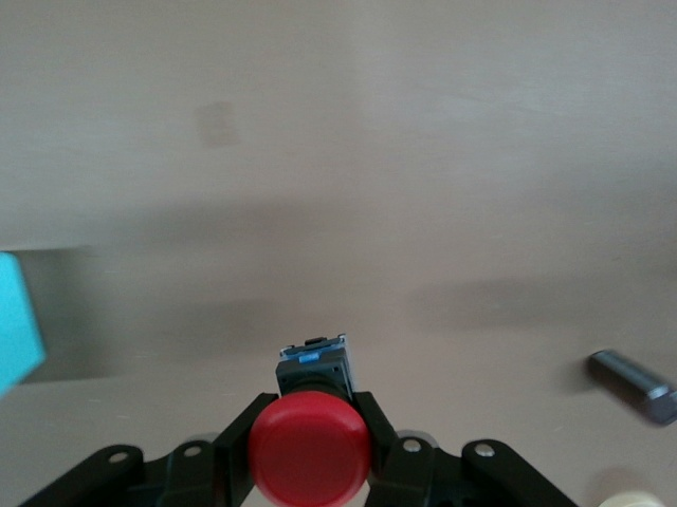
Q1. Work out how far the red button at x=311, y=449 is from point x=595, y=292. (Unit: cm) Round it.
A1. 27 cm

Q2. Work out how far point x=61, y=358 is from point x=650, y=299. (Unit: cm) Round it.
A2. 47 cm

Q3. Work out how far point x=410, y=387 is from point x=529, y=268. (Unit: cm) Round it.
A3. 13 cm

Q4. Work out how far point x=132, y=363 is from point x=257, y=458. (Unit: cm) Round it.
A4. 26 cm

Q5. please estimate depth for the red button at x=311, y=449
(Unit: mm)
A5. 126 mm

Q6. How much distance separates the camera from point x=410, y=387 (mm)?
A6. 332 mm

